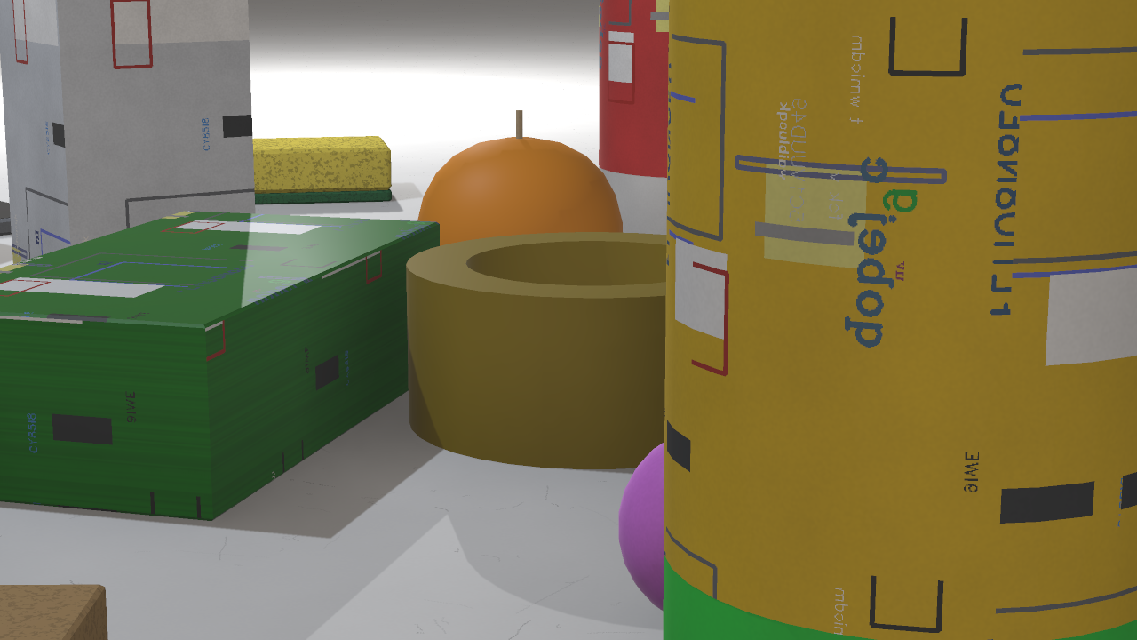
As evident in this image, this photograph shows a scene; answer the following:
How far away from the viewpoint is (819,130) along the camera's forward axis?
27.5 centimetres

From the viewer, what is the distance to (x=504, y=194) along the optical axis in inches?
25.95

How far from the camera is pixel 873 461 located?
0.922 feet

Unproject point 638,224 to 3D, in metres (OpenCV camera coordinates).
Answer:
(0.030, -0.042, 0.820)

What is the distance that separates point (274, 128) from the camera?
1.383 m

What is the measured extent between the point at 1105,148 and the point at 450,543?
8.89 inches

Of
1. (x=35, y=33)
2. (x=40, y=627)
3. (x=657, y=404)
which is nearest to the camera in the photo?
(x=40, y=627)

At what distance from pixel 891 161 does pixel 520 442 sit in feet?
0.858

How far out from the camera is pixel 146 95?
26.76 inches

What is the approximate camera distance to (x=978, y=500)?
0.918 feet

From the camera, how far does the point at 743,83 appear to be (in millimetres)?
283

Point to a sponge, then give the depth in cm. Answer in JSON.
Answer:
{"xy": [322, 170], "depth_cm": 100.7}

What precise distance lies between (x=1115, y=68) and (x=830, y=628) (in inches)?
3.69

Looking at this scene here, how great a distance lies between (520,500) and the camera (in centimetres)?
48.9

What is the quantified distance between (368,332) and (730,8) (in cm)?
29.9

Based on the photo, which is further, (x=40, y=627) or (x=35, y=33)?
(x=35, y=33)

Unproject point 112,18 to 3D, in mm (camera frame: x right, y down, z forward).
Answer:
(-162, -107, 668)

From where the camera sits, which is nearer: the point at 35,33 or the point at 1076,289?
the point at 1076,289
